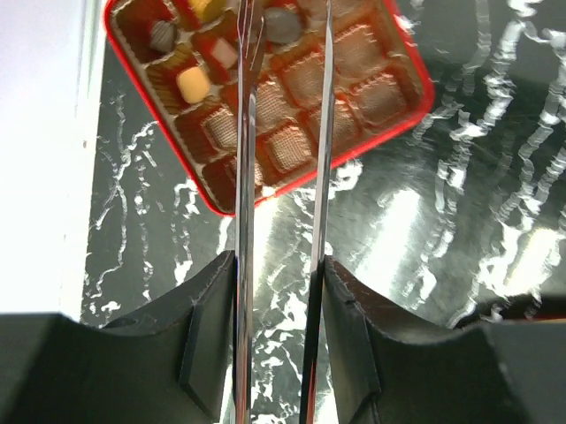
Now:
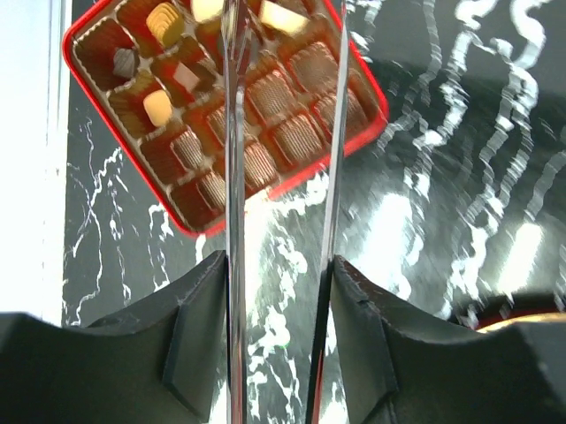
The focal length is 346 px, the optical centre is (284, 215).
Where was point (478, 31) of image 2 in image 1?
[533, 18]
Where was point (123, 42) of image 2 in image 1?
[162, 15]
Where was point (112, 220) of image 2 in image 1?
[138, 195]
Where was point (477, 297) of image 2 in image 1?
[503, 295]
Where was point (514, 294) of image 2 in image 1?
[542, 294]
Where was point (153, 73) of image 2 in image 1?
[192, 47]
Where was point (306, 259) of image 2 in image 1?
[332, 245]
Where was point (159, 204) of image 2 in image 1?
[187, 181]
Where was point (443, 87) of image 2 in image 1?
[487, 78]
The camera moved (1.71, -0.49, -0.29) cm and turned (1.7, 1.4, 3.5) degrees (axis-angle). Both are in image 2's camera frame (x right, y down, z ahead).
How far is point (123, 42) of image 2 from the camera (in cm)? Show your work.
Match in image 1: (162, 15)
Lens distortion: small
With the camera's turn undone = (162, 15) rotated by (-1.7, -1.4, -3.5) degrees = (143, 35)
Shift in x = 143 - 123 = 20 px
Pixels from centre = 143 - 284 = -141 px
Depth = (focal length × move right - pixels from centre × move ahead) / shift = (346 × 1.71 - (-141) × (-0.29)) / 20 = (591.66 - 40.89) / 20 = 550.77 / 20 = 27.5 cm
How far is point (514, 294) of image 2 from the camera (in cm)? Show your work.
Match in image 1: (542, 294)
Lens distortion: small
With the camera's turn undone = (542, 294) rotated by (-1.7, -1.4, -3.5) degrees = (535, 288)
Shift in x = 535 - 514 = 21 px
Pixels from centre = 535 - 284 = 251 px
Depth = (focal length × move right - pixels from centre × move ahead) / shift = (346 × 1.71 - 251 × (-0.29)) / 21 = (591.66 - (-72.79)) / 21 = 664.45 / 21 = 31.6 cm
